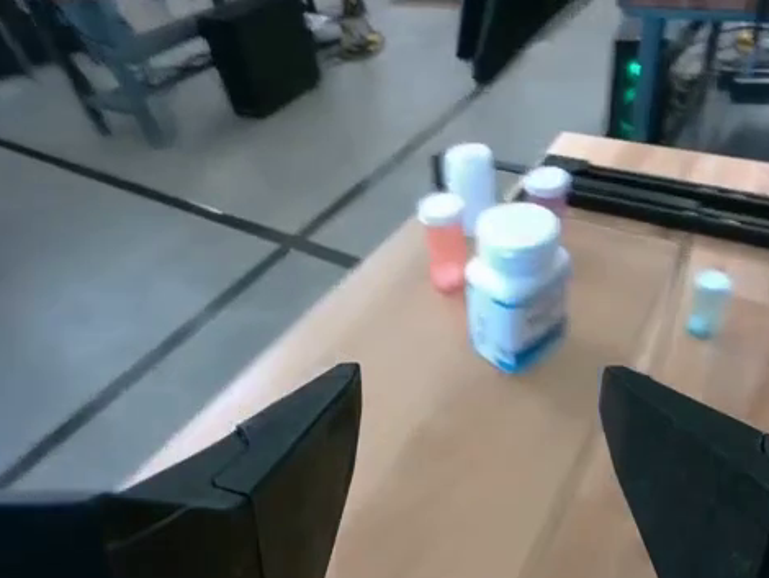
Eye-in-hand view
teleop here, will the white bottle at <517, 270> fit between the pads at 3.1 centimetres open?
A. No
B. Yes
A.

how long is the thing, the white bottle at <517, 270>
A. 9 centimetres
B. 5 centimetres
A.

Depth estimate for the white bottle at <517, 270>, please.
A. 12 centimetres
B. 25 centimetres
B.

